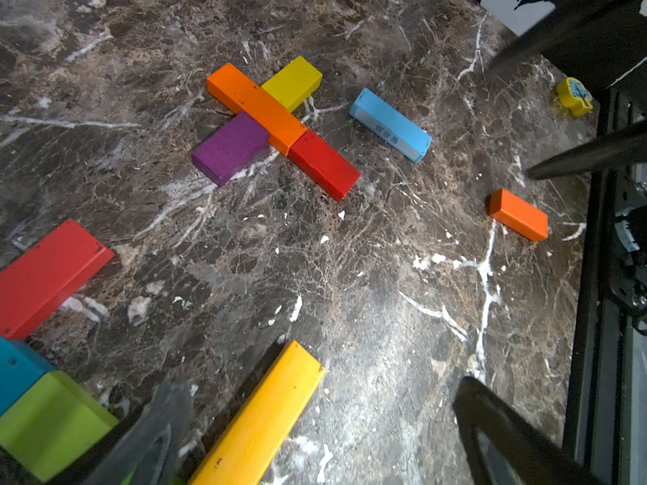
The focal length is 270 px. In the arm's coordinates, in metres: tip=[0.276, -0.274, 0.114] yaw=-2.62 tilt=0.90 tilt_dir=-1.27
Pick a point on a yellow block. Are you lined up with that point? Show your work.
Yellow block: pixel (235, 463)
Spot straight below the gripper: (280, 375)
Error right in the picture ≈ -0.023 m
Error up in the picture ≈ -0.041 m
Picture right, in the arm's axes = (cos(yaw), sin(yaw)) = (cos(-2.62), sin(-2.62)) = (-0.867, -0.498)
Picture up, in the arm's axes = (-sin(yaw), cos(yaw)) = (0.498, -0.867)
Move = error right × picture right + error up × picture up = -0.023 × (-0.867, -0.498) + (-0.041) × (0.498, -0.867) = (0.000, 0.047) m
New position = tip + move = (0.276, -0.274) + (0.000, 0.047) = (0.276, -0.227) m
Length of the move = √(0.000² + 0.047²) = 0.047 m
Lined up (within 0.02 m)? 0.047 ≥ 0.02, so no
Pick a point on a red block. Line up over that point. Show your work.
Red block: pixel (22, 295)
Spot straight below the gripper: (280, 375)
Error right in the picture ≈ -0.143 m
Error up in the picture ≈ 0.038 m
Picture right, in the arm's axes = (cos(yaw), sin(yaw)) = (cos(-2.62), sin(-2.62)) = (-0.867, -0.498)
Picture up, in the arm's axes = (-sin(yaw), cos(yaw)) = (0.498, -0.867)
Move = error right × picture right + error up × picture up = -0.143 × (-0.867, -0.498) + 0.038 × (0.498, -0.867) = (0.143, 0.038) m
New position = tip + move = (0.276, -0.274) + (0.143, 0.038) = (0.419, -0.236) m
Length of the move = √(0.143² + 0.038²) = 0.148 m
Lined up to begin with (within 0.02 m)? 0.148 ≥ 0.02, so no
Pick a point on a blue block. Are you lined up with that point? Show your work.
Blue block: pixel (373, 112)
Spot straight below the gripper: (280, 375)
Error right in the picture ≈ 0.081 m
Error up in the picture ≈ 0.221 m
Picture right, in the arm's axes = (cos(yaw), sin(yaw)) = (cos(-2.62), sin(-2.62)) = (-0.867, -0.498)
Picture up, in the arm's axes = (-sin(yaw), cos(yaw)) = (0.498, -0.867)
Move = error right × picture right + error up × picture up = 0.081 × (-0.867, -0.498) + 0.221 × (0.498, -0.867) = (0.040, -0.232) m
New position = tip + move = (0.276, -0.274) + (0.040, -0.232) = (0.316, -0.506) m
Length of the move = √(0.040² + (-0.232)²) = 0.235 m
Lined up (within 0.02 m)? 0.235 ≥ 0.02, so no
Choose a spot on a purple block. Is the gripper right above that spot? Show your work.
Purple block: pixel (235, 144)
Spot straight below the gripper: (280, 375)
Error right in the picture ≈ -0.044 m
Error up in the picture ≈ 0.156 m
Picture right, in the arm's axes = (cos(yaw), sin(yaw)) = (cos(-2.62), sin(-2.62)) = (-0.867, -0.498)
Picture up, in the arm's axes = (-sin(yaw), cos(yaw)) = (0.498, -0.867)
Move = error right × picture right + error up × picture up = -0.044 × (-0.867, -0.498) + 0.156 × (0.498, -0.867) = (0.116, -0.113) m
New position = tip + move = (0.276, -0.274) + (0.116, -0.113) = (0.392, -0.387) m
Length of the move = √(0.116² + (-0.113)²) = 0.162 m
Lined up (within 0.02 m)? 0.162 ≥ 0.02, so no
